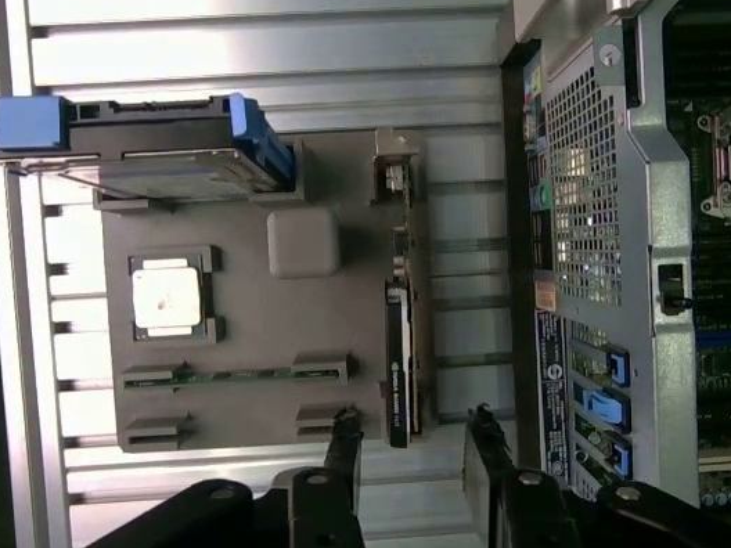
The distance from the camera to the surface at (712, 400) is 14 inches.
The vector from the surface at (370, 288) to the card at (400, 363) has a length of 3 inches.
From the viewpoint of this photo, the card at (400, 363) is 12 inches away.
